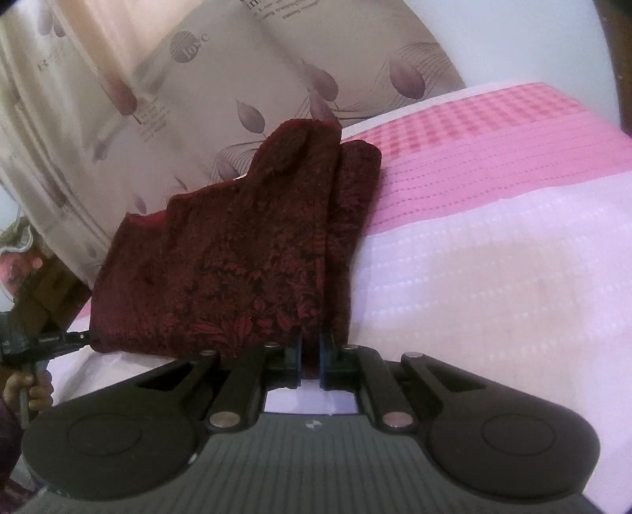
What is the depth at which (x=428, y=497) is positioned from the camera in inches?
1.37

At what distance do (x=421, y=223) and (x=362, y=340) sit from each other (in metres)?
0.10

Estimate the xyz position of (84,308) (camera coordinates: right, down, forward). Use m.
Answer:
(-0.641, 0.111, 0.633)

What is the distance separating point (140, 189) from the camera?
0.72 metres

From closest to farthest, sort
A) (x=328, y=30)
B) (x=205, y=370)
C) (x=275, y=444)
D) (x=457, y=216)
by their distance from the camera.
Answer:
1. (x=275, y=444)
2. (x=205, y=370)
3. (x=457, y=216)
4. (x=328, y=30)

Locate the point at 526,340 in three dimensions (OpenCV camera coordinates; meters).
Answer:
(0.095, 0.032, 0.106)

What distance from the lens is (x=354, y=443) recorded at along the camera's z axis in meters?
0.05

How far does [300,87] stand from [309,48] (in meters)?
0.09

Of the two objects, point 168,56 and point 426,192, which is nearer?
point 426,192

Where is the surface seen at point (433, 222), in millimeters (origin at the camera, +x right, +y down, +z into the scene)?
(84, -32, 197)

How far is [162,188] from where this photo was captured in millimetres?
699

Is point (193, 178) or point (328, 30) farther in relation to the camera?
point (193, 178)

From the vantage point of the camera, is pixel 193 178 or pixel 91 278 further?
pixel 91 278

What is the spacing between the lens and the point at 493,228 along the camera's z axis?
0.16 m

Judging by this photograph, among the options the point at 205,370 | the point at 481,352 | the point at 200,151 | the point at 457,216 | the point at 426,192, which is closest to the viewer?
the point at 205,370

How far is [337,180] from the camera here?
0.780ft

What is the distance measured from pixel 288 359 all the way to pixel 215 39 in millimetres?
597

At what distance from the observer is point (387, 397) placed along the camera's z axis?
6.4 cm

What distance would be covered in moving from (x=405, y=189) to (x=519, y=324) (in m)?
0.17

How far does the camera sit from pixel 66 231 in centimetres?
85.9

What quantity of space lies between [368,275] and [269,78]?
0.47 m

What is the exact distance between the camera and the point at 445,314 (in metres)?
0.14

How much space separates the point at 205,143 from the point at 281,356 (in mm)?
629
